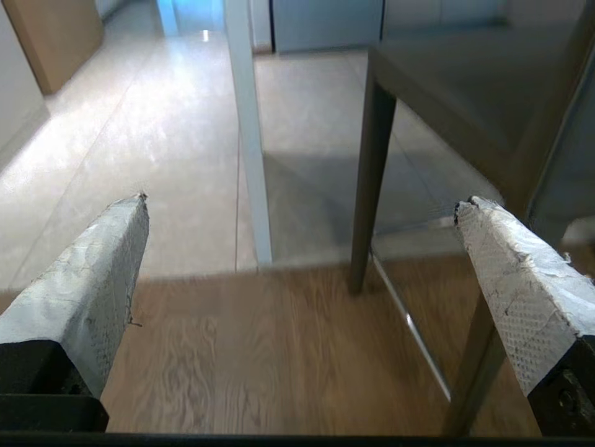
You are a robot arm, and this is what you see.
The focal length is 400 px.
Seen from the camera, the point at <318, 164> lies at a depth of 143.0 centimetres.
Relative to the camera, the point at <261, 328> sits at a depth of 90.2 centimetres.
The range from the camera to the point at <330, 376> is 81.1 centimetres.
